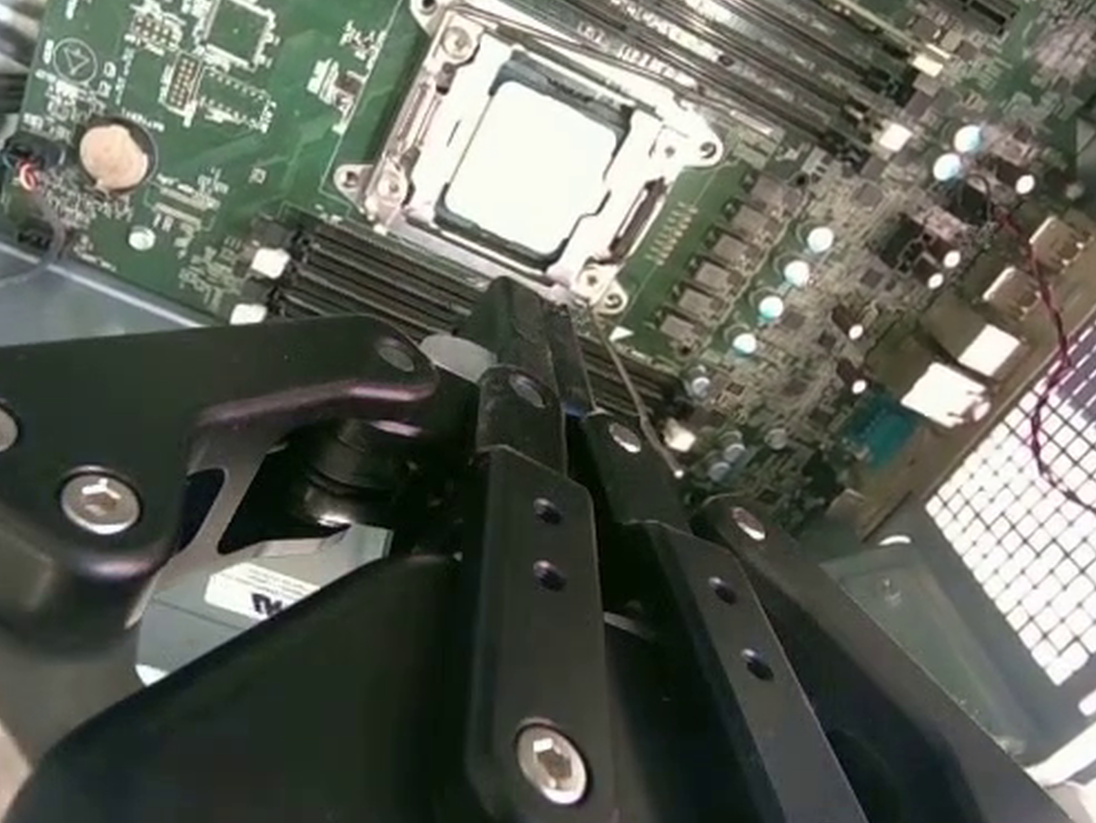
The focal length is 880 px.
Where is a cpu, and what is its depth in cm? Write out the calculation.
Position in the image: (530, 159)
Endpoints: (500, 239), (567, 105)
Span in pixels = √((567 - 500)² + (239 - 105)²) = 150 px
Real span ≈ 4.4 cm
Distance = focal length × real span / span in pixels = 880 × 4.4 / 150 = 25.8 cm
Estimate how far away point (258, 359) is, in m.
0.098
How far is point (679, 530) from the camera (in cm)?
10.0
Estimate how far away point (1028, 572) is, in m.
0.246
